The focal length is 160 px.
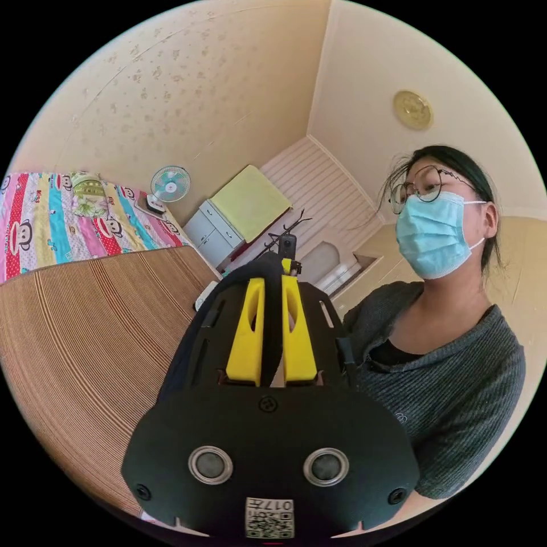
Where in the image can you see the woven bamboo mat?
[86,342]

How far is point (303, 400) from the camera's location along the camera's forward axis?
0.047m

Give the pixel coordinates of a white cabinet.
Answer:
[213, 230]

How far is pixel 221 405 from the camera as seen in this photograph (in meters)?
0.045

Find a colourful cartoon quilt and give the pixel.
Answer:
(51, 220)

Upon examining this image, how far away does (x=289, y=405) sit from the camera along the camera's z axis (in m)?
0.046

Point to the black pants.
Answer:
[274,319]

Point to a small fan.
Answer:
(168, 185)

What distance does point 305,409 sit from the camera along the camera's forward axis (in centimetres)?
4.5
